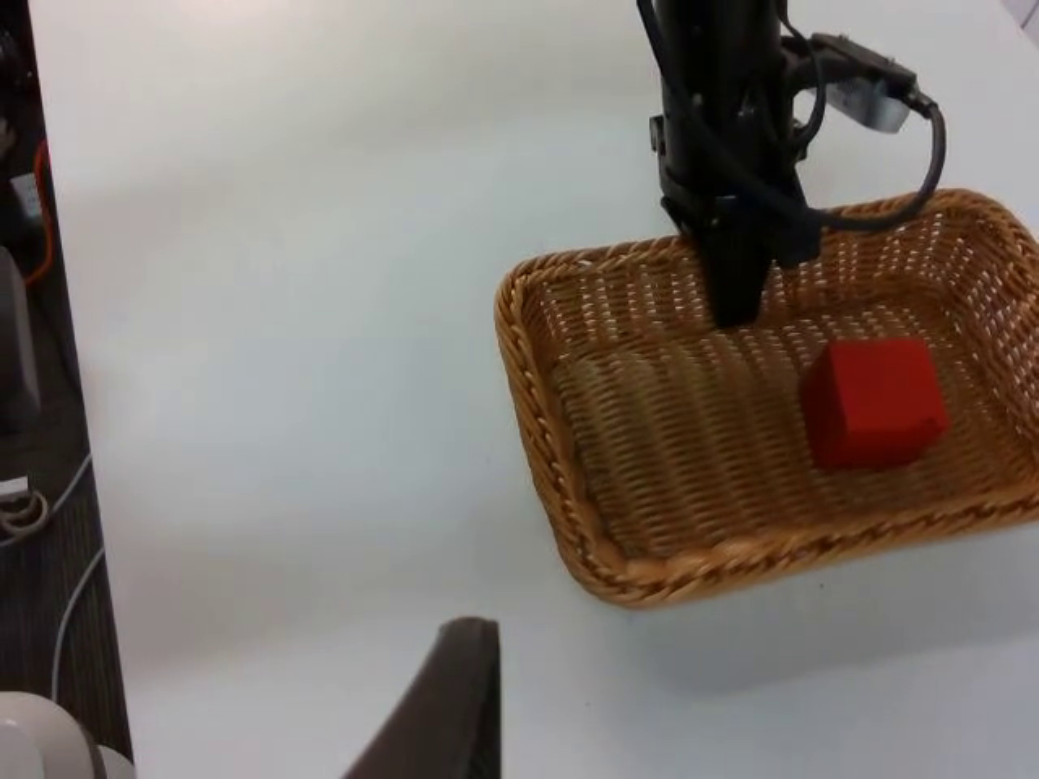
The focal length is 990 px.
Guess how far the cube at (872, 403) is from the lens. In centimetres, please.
47.8 centimetres
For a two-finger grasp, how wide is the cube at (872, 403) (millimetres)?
69 millimetres
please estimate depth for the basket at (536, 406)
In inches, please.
18.5 inches
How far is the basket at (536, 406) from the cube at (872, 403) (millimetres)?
161 millimetres
